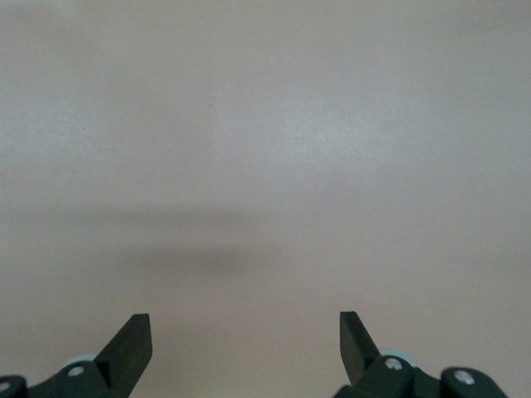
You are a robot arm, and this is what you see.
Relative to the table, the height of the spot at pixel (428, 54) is 0.000 m.
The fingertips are 0.447 m off the table.
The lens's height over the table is 0.603 m.
